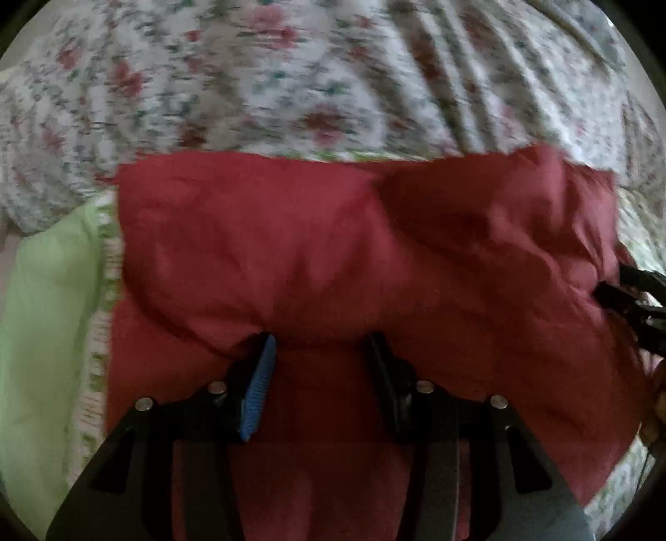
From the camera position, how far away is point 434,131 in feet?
0.728

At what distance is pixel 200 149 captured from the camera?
0.218 meters

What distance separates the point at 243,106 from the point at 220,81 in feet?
0.110

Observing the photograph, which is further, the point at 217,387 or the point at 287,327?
the point at 287,327

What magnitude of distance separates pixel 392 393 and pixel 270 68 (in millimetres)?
236

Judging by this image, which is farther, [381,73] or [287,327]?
[381,73]

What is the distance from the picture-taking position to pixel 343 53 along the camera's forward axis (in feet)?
0.511

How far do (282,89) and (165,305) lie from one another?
19.3 centimetres

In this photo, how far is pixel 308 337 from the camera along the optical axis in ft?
0.386

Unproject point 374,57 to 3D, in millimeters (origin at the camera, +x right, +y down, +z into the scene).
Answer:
(44, -185, 159)

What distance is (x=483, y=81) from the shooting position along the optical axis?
0.168 meters

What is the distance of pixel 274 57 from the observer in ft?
0.499

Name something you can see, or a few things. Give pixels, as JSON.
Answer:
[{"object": "plain pale green cloth", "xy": [46, 316]}]

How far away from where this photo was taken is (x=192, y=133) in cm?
20.1

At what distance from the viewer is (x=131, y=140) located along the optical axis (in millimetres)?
187

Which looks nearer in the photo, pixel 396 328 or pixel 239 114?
pixel 396 328

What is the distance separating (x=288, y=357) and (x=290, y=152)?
201 millimetres

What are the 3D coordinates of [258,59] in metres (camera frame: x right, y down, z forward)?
(-0.053, -0.176, 0.152)
